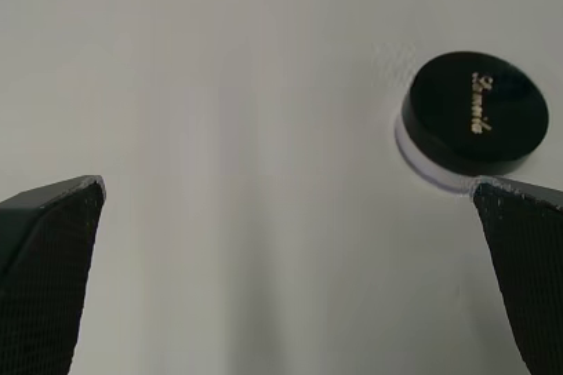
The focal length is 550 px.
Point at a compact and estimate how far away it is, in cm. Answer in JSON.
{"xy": [473, 117], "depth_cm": 20.6}
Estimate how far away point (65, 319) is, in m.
0.080
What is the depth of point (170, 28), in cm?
27.0
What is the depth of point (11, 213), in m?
0.074
